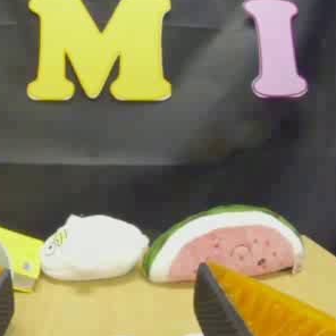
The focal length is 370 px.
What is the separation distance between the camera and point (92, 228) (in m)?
0.605

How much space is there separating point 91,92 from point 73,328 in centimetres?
60.5

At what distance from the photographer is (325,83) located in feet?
3.080

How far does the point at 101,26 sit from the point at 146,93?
22.0 centimetres

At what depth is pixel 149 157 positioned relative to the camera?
88.9 centimetres

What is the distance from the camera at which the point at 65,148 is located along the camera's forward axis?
2.789ft

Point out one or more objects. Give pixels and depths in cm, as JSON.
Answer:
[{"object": "watermelon-slice toy", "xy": [226, 242], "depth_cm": 61.0}, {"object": "white pouch", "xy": [94, 247], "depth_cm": 58.9}]

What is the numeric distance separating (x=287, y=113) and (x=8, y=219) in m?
0.785

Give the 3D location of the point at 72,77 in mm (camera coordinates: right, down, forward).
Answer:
(-227, -245, 827)

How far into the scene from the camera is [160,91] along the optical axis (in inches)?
34.18

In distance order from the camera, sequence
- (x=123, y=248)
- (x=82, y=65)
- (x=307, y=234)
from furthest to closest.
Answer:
1. (x=307, y=234)
2. (x=82, y=65)
3. (x=123, y=248)

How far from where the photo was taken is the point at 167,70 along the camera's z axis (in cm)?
86.6

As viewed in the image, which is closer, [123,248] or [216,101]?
[123,248]

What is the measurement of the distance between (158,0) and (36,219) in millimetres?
702

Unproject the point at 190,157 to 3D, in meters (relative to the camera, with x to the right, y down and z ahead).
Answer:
(0.055, -0.029, 0.907)

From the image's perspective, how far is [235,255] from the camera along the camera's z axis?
61.6 cm

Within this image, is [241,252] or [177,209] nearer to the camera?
[241,252]

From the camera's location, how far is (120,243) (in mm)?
613
